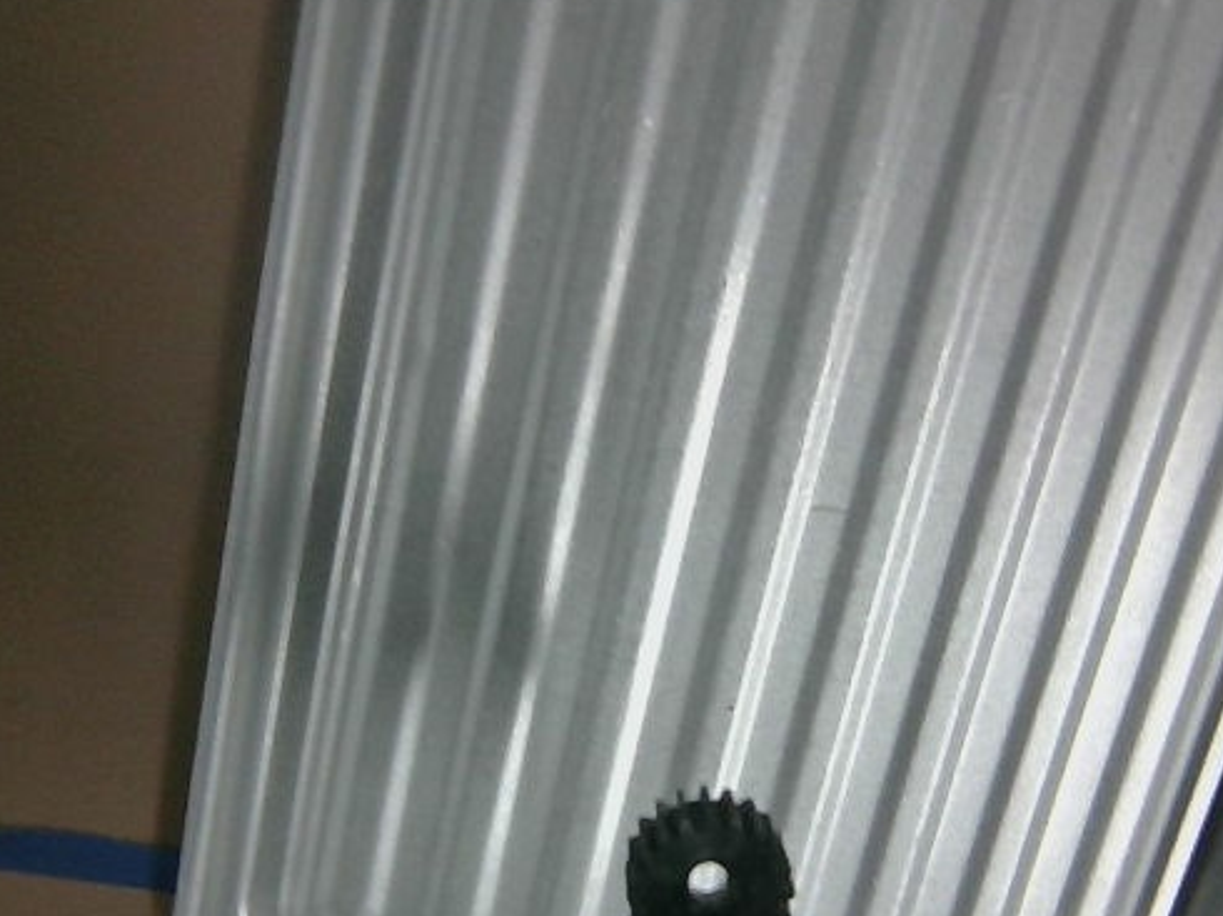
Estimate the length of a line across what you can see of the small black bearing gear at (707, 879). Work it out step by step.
Actual span: about 2.1 cm
Opposite edges: (630, 895), (787, 864)
Span in the image = sqrt((787 - 630)^2 + (895 - 864)^2) = 160 px
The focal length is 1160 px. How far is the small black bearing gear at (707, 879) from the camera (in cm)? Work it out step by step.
Distance from the camera = focal length * actual span / span in the image = 1160 * 2.1 / 160 = 15.2 cm
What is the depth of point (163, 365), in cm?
20.0
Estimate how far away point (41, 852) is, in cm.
22.0
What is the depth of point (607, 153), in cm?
19.2
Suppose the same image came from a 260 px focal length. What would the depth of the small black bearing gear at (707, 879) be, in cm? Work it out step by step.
Distance from the camera = focal length * actual span / span in the image = 260 * 2.1 / 160 = 3.4 cm
